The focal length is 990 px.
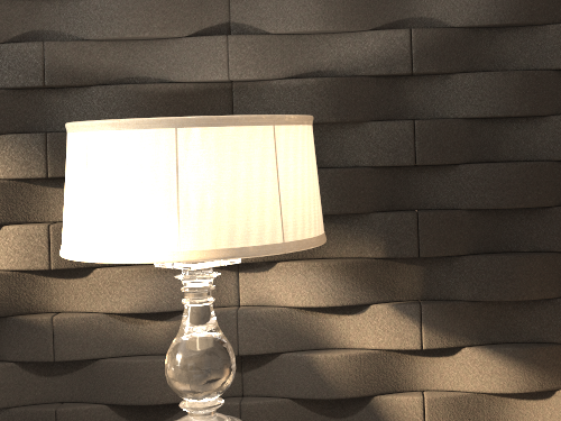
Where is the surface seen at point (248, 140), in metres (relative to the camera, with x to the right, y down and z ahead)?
(-0.05, -0.11, 1.60)

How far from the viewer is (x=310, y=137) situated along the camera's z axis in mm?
1727

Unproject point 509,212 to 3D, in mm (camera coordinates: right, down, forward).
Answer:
(504, 6, 2142)

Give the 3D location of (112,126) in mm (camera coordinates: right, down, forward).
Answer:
(-265, -135, 1598)

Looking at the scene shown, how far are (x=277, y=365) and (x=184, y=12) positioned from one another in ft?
2.62

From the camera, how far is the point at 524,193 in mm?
2099

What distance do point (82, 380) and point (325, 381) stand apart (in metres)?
0.54

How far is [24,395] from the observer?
2.27m

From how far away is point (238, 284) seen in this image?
222 centimetres

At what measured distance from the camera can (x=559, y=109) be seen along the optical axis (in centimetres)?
210

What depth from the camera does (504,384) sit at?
2.13 m

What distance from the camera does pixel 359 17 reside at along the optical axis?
2.12m

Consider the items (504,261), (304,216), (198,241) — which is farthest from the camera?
(504,261)

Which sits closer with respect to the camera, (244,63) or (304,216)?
(304,216)

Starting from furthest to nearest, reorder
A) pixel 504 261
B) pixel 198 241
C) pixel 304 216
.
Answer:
1. pixel 504 261
2. pixel 304 216
3. pixel 198 241

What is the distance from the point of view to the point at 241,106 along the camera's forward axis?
2189 millimetres

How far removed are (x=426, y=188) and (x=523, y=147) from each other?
9.1 inches

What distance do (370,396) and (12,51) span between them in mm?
1086

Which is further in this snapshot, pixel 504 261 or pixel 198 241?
pixel 504 261

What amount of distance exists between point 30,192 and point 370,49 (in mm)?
813

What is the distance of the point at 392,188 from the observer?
2162 millimetres

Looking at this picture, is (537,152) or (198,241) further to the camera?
(537,152)

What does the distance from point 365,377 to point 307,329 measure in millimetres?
163
